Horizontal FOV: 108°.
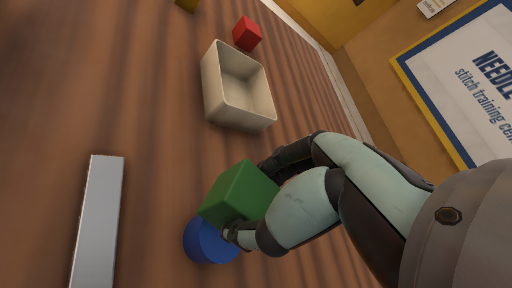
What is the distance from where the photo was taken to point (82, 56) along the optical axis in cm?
19.3

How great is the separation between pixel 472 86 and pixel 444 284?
4795 millimetres

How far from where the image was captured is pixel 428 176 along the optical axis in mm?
3496

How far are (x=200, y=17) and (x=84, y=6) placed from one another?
192 mm

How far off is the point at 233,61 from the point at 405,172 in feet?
1.013

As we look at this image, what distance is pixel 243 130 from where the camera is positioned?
29.7 cm

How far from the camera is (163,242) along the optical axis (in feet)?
0.560

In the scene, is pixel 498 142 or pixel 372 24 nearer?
pixel 498 142

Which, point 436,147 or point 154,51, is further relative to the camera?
point 436,147

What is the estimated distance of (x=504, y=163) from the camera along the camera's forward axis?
40 millimetres

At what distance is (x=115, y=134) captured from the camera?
0.182 meters

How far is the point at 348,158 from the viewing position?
3.01 inches

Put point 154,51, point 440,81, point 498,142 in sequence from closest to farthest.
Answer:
point 154,51
point 498,142
point 440,81

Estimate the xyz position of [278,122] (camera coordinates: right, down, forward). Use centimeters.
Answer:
(4.6, -4.4, 38.9)

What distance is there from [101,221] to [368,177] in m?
0.178

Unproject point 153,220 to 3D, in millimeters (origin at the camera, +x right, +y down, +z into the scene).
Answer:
(-93, 70, 173)

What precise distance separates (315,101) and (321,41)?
5073mm

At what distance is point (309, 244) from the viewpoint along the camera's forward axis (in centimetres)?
29.5

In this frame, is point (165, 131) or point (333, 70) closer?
point (165, 131)

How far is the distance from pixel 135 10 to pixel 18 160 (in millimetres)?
236

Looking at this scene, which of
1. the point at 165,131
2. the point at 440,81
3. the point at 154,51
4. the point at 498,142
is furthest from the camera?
the point at 440,81

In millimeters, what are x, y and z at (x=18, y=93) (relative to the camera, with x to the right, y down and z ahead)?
(-187, -40, 149)

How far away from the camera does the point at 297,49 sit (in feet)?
2.274
